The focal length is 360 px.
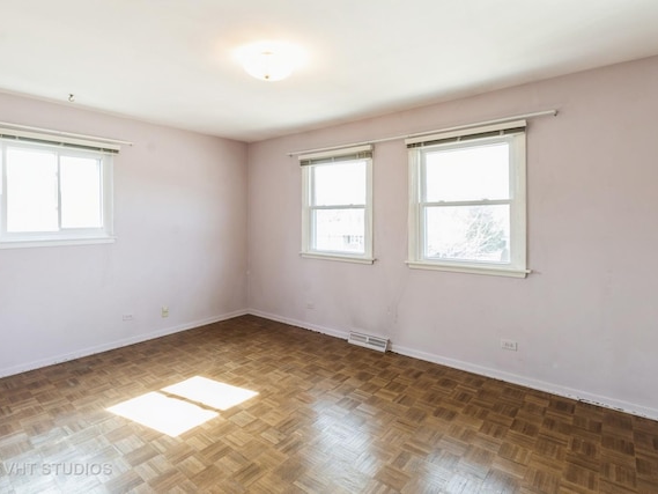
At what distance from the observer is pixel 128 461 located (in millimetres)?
2090

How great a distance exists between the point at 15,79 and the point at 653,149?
16.1 feet

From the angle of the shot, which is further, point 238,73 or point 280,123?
point 280,123

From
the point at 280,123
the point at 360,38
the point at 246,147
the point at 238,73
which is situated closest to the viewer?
the point at 360,38

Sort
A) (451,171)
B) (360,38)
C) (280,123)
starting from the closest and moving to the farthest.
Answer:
(360,38) < (451,171) < (280,123)

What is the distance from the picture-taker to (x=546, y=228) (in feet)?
10.1

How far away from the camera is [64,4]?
1.91 meters

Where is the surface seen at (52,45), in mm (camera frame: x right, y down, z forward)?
(-1837, -1336, 2352)

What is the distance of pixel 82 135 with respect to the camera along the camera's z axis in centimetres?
363

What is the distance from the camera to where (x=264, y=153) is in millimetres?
5221

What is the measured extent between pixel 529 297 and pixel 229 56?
307 centimetres

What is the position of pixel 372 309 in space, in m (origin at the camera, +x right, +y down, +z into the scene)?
(0.50, 0.72, 4.18)

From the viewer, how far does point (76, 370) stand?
3367 millimetres

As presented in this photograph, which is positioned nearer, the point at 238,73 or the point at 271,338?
the point at 238,73

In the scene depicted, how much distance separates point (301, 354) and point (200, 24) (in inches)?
121

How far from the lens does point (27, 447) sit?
2198 millimetres

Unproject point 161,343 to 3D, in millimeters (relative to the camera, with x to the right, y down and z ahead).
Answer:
(-1962, 1122, 4181)

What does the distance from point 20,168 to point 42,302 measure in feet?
4.24

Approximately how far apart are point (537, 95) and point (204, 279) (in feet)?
13.9

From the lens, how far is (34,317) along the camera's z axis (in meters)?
3.41

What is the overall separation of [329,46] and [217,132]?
8.96 feet

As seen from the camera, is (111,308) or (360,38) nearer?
(360,38)

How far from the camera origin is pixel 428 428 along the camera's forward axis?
2.50m
